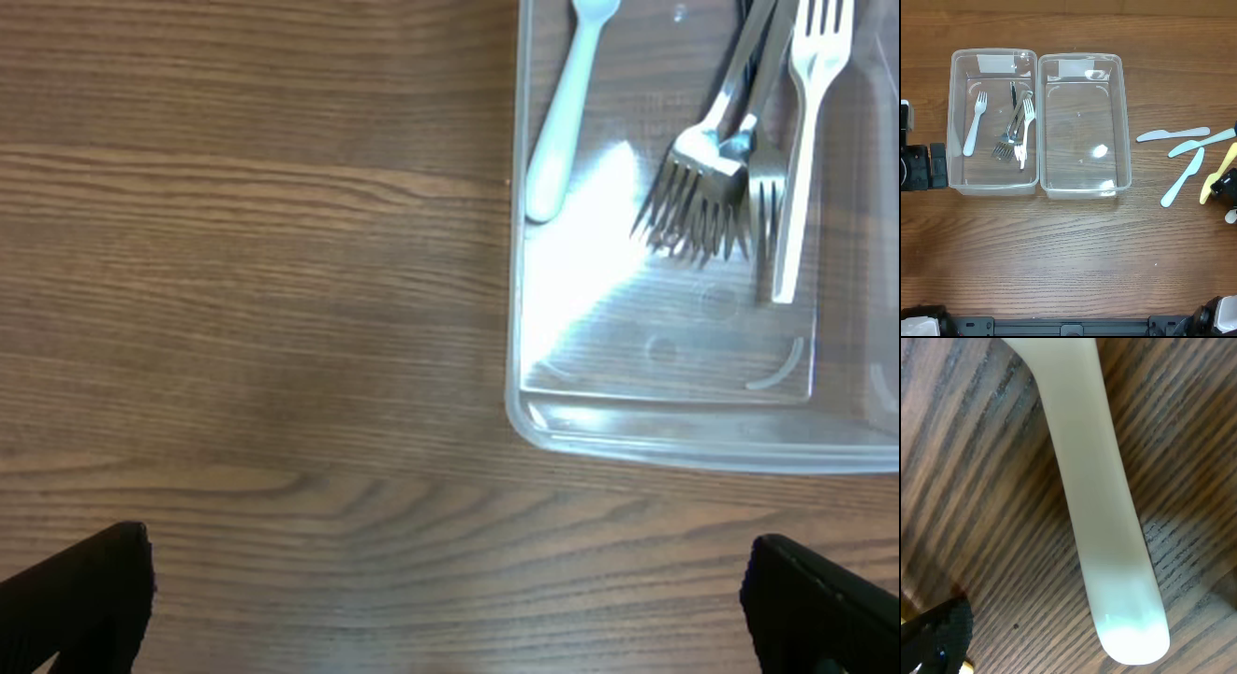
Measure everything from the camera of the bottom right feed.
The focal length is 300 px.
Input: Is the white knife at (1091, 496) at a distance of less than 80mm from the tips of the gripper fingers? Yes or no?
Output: Yes
